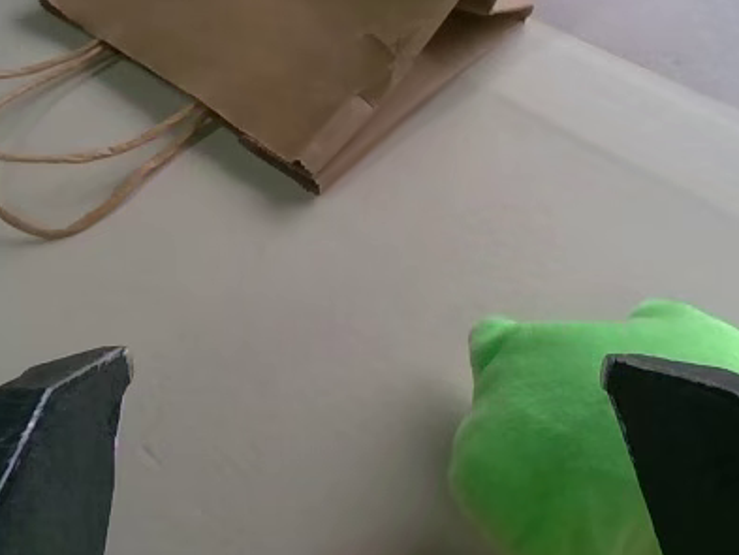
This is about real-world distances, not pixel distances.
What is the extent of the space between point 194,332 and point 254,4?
157mm

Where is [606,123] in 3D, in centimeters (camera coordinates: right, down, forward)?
(9.9, -6.5, 32.1)

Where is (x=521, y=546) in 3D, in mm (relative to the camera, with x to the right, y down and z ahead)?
(38, 68, 189)

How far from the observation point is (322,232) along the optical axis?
0.29 metres

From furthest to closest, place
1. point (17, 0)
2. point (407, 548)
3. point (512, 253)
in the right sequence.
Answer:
point (17, 0) > point (512, 253) > point (407, 548)

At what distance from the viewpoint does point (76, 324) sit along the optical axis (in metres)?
0.26

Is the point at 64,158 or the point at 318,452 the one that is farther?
the point at 64,158

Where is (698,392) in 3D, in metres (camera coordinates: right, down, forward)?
(0.036, 0.013, 0.085)

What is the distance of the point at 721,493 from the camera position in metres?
0.08

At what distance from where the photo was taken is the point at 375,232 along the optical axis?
0.29m

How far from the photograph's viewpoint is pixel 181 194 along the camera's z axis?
0.30 metres

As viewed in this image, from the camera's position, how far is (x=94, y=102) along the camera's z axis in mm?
328

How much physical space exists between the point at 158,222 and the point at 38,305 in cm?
5.6

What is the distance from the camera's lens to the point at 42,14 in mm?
364

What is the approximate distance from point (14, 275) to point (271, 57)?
139 mm

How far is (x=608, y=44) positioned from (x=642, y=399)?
28.8cm

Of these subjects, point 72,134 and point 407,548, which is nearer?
point 407,548

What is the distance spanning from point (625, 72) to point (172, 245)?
0.694 feet

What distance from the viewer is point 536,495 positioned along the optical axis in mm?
184

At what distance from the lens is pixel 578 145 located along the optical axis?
1.030ft

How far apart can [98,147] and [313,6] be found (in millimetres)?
110

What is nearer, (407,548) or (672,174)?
(407,548)

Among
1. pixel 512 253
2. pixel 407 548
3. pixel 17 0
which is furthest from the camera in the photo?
pixel 17 0
